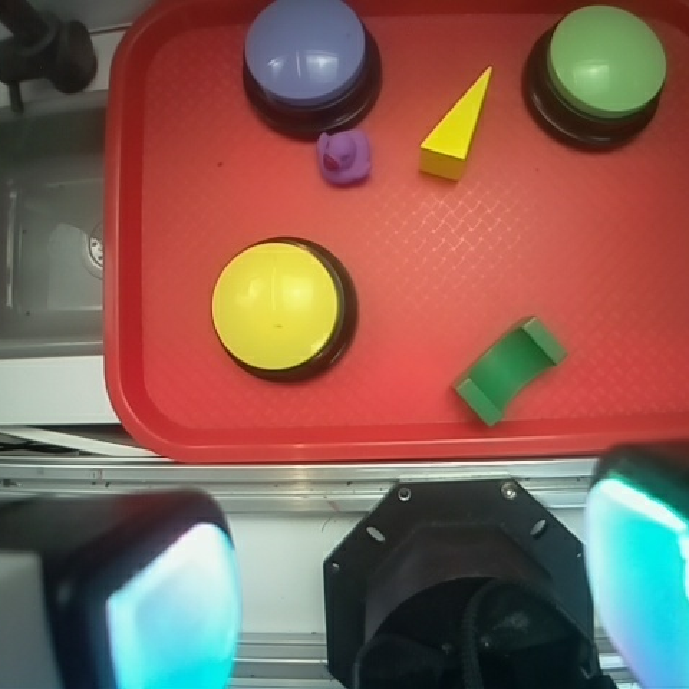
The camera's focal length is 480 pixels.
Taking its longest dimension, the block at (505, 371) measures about 6.0 centimeters.
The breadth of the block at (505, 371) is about 3.1 centimeters.
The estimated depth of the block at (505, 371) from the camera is 27.9 centimeters.
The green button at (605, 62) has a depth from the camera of 26.8 centimeters.
